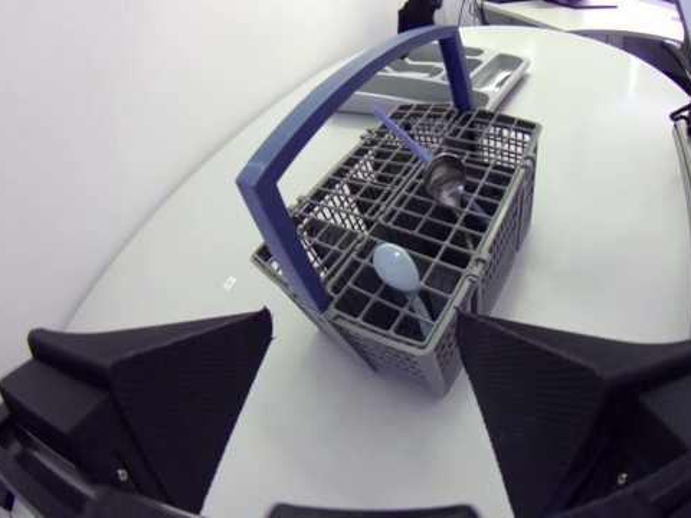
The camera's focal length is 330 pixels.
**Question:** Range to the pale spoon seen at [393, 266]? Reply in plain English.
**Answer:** 15.4 cm or so.

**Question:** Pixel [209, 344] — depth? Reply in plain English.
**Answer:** 7.0 cm.

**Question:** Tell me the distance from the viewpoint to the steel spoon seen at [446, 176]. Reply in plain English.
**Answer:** The steel spoon seen at [446, 176] sits about 17.8 cm away.

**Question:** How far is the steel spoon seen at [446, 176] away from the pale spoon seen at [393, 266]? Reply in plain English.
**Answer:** My estimate is 6.7 cm.

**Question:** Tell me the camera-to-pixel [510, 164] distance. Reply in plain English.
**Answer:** About 20.6 cm.

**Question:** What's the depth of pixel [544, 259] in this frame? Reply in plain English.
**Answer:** Looks like 27.7 cm.

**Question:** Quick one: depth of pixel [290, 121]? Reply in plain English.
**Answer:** Its depth is about 13.5 cm.

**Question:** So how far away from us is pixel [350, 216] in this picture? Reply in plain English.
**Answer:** Close to 23.4 cm.

